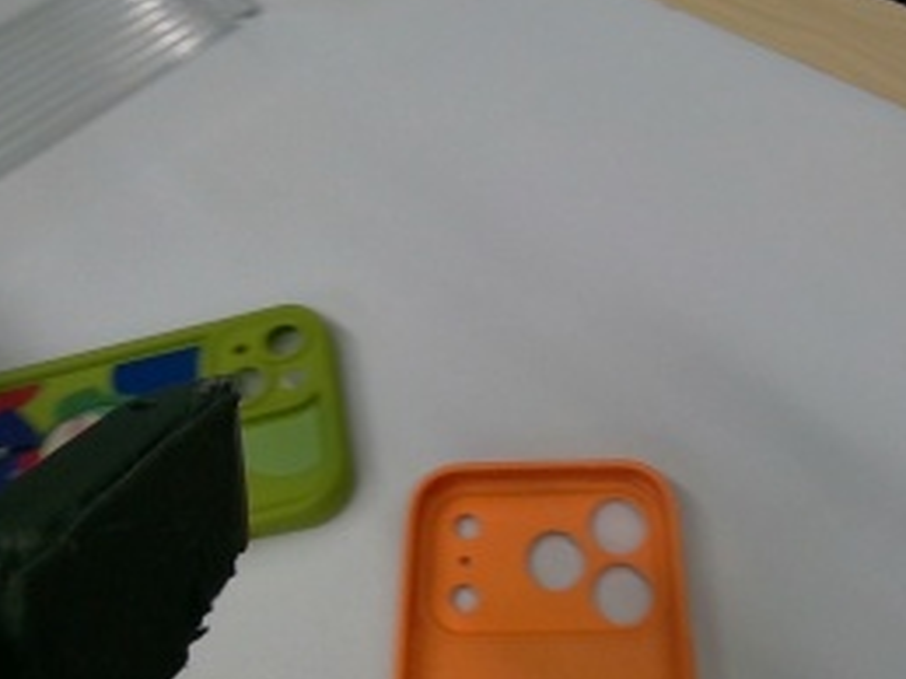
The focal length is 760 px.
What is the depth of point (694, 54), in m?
0.325
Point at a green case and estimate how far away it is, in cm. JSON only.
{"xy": [302, 432], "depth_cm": 22.8}
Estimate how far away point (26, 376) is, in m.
0.242
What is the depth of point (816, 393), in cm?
23.6
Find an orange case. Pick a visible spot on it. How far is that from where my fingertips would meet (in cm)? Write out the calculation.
Where the fingertips would meet: at (595, 387), depth ≈ 11.2 cm
Orange case: at (547, 621), depth ≈ 20.4 cm
Ahead = object depth - fingertip depth = 20.4 - 11.2 = 9.2 cm
Right of the fingertips ≈ -0.5 cm
Down from the fingertips ≈ 6.8 cm
Total distance = √(ahead² + right² + down²) = √(9.2² + (-0.5)² + 6.8²) = 11.5 cm
